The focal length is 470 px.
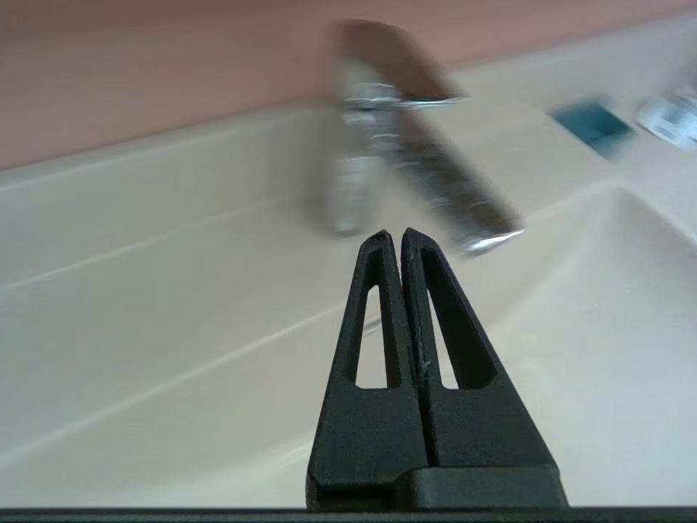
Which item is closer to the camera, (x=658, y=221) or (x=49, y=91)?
(x=49, y=91)

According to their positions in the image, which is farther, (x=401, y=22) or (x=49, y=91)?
(x=401, y=22)

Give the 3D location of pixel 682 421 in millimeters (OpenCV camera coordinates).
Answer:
(295, 141, 406)

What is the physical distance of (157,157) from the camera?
33.4cm

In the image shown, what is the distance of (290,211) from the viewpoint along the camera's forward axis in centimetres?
40.5

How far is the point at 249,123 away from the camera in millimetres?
356

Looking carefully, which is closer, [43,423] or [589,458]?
[43,423]

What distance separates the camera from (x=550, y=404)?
1.357 ft

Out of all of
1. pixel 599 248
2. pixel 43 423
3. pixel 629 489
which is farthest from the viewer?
pixel 599 248

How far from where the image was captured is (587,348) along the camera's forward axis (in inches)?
17.52

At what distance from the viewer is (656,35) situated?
0.56 m

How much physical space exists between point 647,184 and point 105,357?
0.60 metres

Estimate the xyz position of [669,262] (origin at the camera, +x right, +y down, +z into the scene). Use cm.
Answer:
(31.0, 0.1, 44.8)

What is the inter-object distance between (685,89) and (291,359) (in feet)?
2.37

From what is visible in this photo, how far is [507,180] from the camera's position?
0.46 meters

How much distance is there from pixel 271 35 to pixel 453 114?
207mm

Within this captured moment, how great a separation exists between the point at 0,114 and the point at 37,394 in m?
0.17

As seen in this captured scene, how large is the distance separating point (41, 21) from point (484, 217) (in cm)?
26.2

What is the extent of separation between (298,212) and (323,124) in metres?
0.07

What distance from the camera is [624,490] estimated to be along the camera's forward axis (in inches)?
14.74

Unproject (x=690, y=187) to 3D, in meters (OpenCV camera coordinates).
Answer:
(0.420, -0.090, 0.569)

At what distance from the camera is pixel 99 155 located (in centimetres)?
31.9

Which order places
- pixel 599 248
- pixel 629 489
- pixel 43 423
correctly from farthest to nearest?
1. pixel 599 248
2. pixel 629 489
3. pixel 43 423
